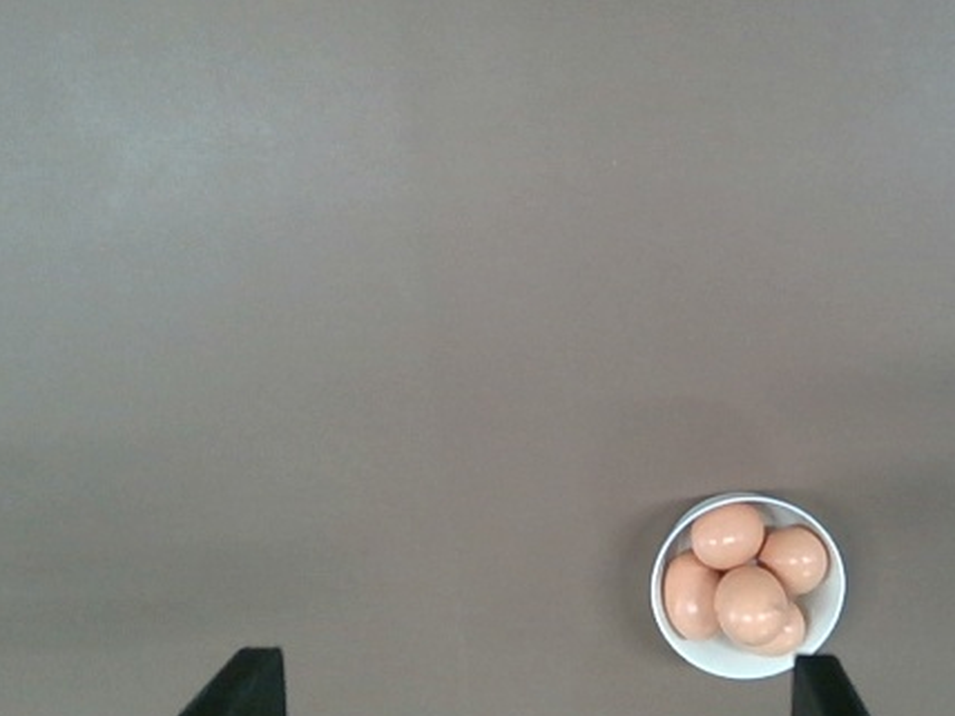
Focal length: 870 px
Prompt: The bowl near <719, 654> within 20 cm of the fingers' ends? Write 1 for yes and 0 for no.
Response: 0

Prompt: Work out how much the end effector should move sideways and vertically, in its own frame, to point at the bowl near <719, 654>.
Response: right by 8.7 cm and down by 16.8 cm

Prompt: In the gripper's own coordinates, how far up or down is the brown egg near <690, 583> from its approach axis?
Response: down by 12.0 cm

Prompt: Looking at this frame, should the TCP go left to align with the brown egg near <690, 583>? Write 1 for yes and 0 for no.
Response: 0

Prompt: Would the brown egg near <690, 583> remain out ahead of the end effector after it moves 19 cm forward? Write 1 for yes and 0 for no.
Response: 1

